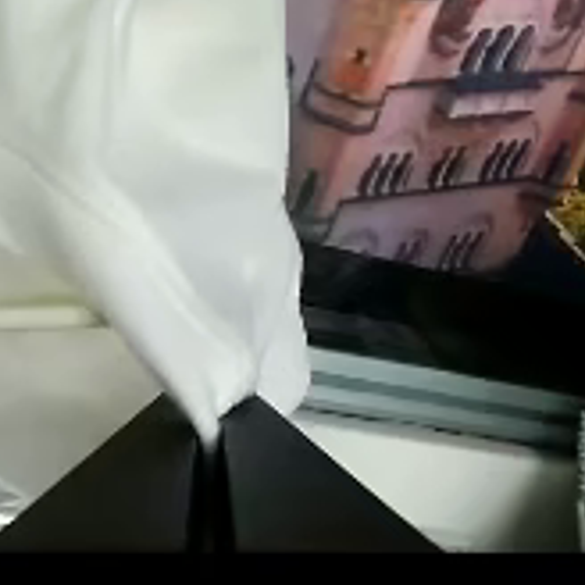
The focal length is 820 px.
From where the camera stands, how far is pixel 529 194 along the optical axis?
0.46 m

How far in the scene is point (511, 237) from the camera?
0.47 m

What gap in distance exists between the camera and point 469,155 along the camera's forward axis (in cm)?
43.9

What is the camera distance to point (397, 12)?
0.40 meters

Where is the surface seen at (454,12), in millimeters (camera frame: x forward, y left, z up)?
(402, -77, 134)

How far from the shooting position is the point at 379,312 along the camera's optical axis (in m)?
0.48

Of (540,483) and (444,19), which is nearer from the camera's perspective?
(444,19)

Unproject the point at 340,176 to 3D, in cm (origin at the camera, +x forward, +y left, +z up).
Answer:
(42.7, -2.5, 6.0)

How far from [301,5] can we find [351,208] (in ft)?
0.35

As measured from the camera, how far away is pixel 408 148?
1.407 ft

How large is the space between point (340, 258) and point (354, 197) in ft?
0.13

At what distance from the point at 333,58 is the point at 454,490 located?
290 millimetres

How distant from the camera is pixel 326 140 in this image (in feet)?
1.37

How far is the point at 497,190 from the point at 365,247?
2.99 inches

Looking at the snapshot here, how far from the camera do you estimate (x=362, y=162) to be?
1.400 feet

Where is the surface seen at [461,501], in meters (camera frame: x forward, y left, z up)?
(0.543, -0.109, -0.135)

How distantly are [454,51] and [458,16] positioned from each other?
0.055ft

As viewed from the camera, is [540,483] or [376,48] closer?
[376,48]

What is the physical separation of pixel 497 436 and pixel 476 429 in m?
0.02

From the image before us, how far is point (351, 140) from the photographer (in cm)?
42.0
